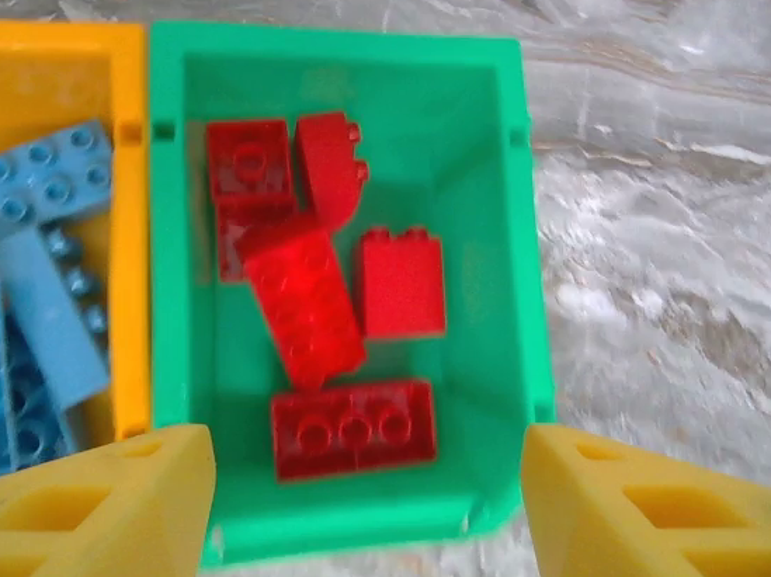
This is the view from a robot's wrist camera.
Q1. Give me the depth of the green bin located at (493,264). I need it in cm. Round it.
A1. The camera is separated from the green bin located at (493,264) by 19 cm.

Q2. How far to the left or right of where the gripper is pointing is the green bin located at (493,264) in cm? Round it.
A2. To line the gripper up with the green bin located at (493,264), it needs to move 4 cm to the right.

